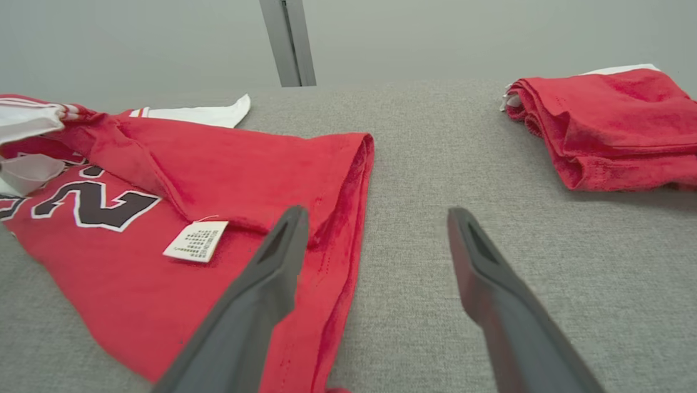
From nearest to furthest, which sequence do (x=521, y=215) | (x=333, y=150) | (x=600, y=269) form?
1. (x=600, y=269)
2. (x=521, y=215)
3. (x=333, y=150)

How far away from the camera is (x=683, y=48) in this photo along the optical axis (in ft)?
2.02

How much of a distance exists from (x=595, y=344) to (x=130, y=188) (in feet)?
0.97

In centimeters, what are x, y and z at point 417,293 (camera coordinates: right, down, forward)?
(3.6, 5.1, 18.6)

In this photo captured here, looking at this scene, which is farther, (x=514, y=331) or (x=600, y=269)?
(x=600, y=269)

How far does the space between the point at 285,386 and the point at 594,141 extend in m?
0.22

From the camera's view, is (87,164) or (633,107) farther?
(87,164)

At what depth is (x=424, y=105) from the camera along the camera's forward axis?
1.134 ft

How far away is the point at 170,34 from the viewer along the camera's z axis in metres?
0.70

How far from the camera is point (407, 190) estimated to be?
0.24m

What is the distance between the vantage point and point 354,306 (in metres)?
0.18

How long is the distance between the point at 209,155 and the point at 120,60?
0.65 meters

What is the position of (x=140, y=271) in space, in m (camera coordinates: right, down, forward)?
(-0.114, 0.041, 0.198)

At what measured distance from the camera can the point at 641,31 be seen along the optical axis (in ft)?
1.99

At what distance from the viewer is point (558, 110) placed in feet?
0.74

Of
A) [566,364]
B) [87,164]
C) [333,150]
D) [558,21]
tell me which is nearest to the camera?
[566,364]

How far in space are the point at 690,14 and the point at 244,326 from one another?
894 mm

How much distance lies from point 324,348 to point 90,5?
83.7 centimetres

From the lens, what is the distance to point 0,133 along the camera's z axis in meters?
0.23

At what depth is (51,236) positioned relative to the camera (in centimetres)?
22.0

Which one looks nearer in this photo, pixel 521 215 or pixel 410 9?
pixel 521 215

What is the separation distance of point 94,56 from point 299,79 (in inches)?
17.07

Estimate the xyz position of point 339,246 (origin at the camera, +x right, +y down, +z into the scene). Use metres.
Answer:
(-0.005, 0.029, 0.205)
